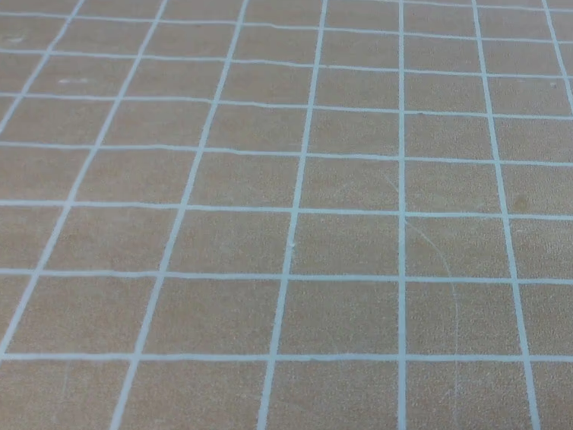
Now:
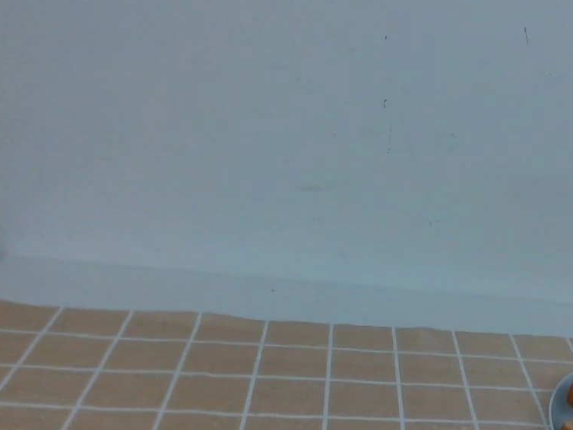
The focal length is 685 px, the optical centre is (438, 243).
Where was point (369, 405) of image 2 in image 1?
[448, 59]
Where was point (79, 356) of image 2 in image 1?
[134, 7]
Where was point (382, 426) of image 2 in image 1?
[463, 80]
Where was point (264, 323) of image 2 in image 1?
out of view
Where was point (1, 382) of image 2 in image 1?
[57, 32]
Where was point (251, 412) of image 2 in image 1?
[322, 64]
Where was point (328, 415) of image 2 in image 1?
[404, 69]
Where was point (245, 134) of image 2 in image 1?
out of view
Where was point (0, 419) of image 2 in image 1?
[63, 67]
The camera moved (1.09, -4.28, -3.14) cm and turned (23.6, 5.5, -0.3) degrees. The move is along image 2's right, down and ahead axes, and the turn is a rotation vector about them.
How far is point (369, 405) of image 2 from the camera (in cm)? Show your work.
In image 1: (448, 59)
Lens distortion: small
Corrected for the turn = (448, 59) rotated by (-23.6, -5.5, 0.3) degrees = (382, 346)
Disparity in y = 346 - 405 = -59 px
Pixels from centre = 346 - 243 = 103 px
Depth = (focal length * move down - pixels from centre * move ahead) / disparity = (685 * (-4.28) - 103 * (-3.14)) / (-59) = (-2931.8 - (-323.42)) / (-59) = -2608.38 / (-59) = 44.2 cm
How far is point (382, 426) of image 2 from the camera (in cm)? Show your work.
In image 1: (463, 80)
Lens distortion: small
Corrected for the turn = (463, 80) rotated by (-23.6, -5.5, 0.3) degrees = (396, 367)
Disparity in y = 367 - 426 = -59 px
Pixels from centre = 367 - 243 = 124 px
Depth = (focal length * move down - pixels from centre * move ahead) / disparity = (685 * (-4.28) - 124 * (-3.14)) / (-59) = (-2931.8 - (-389.36)) / (-59) = -2542.44 / (-59) = 43.1 cm
